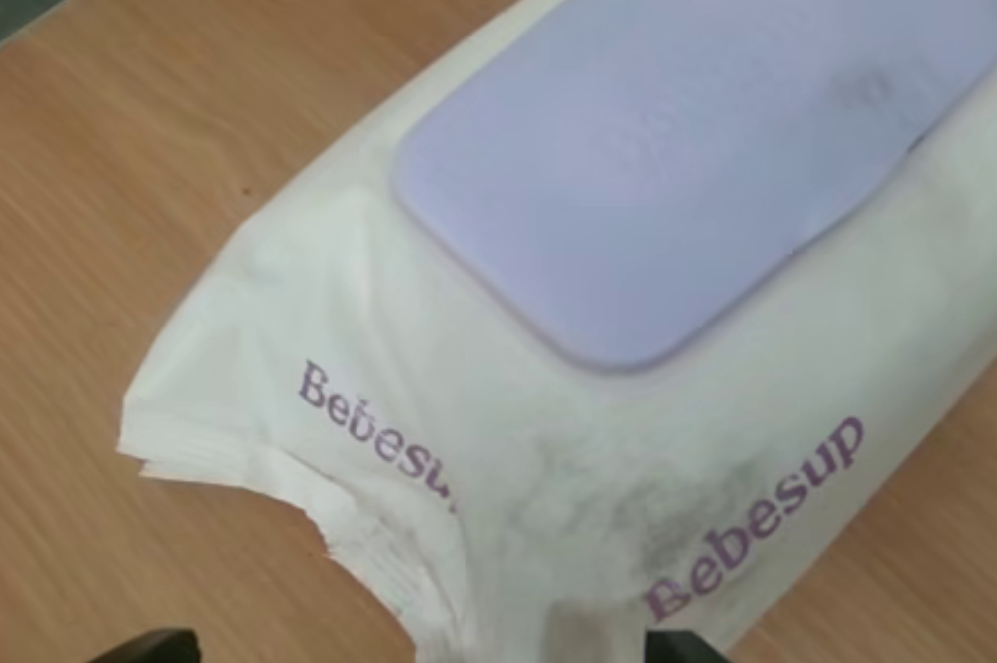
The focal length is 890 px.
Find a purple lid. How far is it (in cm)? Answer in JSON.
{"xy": [707, 121], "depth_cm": 15.2}
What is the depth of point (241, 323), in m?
0.173
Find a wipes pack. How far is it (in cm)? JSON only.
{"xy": [525, 550], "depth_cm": 14.5}
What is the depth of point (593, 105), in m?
0.160
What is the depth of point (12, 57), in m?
0.281
